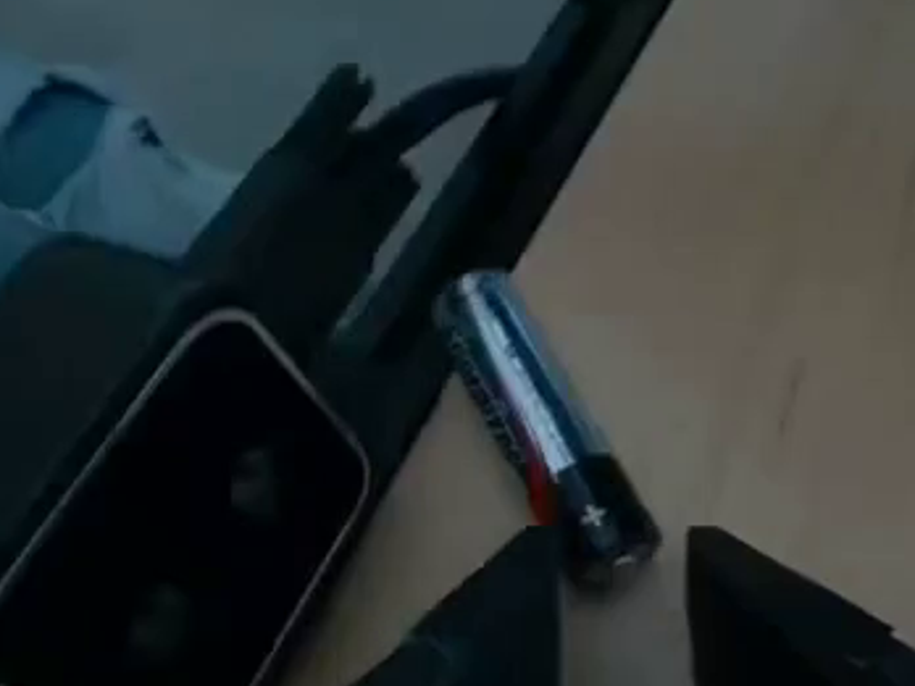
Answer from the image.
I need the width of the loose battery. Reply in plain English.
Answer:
Something like 1.2 cm.
